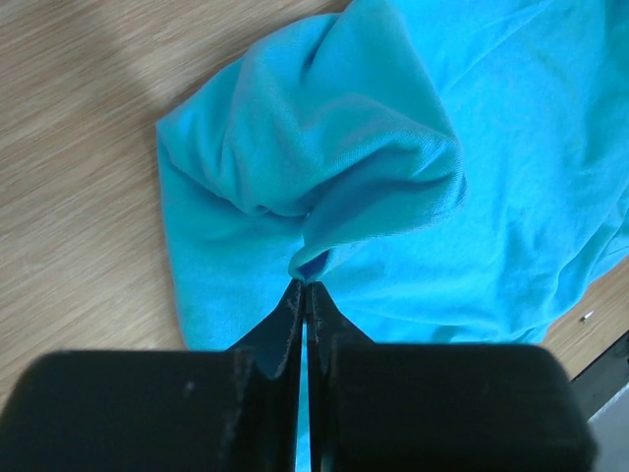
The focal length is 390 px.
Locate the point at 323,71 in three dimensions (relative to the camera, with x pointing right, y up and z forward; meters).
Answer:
(0.004, 0.071, 0.163)

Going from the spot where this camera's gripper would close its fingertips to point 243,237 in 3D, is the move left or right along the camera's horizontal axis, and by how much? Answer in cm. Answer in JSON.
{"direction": "left", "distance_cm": 3.2}

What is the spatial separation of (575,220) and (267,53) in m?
0.274

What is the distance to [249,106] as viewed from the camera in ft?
0.487

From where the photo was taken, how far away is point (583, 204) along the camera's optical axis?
29.8 centimetres

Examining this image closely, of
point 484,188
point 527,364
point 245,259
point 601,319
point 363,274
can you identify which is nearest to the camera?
point 527,364

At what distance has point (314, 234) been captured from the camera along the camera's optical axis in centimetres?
15.4

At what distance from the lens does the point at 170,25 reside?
0.507 feet

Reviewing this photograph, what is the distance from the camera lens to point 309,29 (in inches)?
6.50

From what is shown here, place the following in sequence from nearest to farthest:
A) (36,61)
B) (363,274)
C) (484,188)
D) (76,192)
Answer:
(36,61)
(76,192)
(363,274)
(484,188)

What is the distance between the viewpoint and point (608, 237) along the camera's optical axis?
0.323m

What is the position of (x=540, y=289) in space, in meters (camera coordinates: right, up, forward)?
(0.178, -0.041, 0.304)

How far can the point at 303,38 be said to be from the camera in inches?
6.46

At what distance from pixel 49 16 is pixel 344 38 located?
11.1 centimetres

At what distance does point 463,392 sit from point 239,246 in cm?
16.6

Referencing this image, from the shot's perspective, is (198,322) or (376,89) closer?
(376,89)

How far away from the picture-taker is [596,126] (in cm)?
28.0

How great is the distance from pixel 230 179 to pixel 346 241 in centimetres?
5.5

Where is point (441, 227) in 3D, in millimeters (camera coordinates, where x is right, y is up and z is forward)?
(85, 7, 258)

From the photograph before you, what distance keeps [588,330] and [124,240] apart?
18.86 inches

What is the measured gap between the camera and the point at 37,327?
0.176 metres

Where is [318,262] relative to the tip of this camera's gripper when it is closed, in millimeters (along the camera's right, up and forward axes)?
(5, 8, 9)

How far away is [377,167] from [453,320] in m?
0.194

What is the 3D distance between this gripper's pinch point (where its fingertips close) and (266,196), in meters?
0.039

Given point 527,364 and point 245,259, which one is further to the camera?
point 245,259

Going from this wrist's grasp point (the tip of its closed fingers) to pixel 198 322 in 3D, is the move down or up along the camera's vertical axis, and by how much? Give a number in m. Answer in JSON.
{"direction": "down", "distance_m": 0.025}
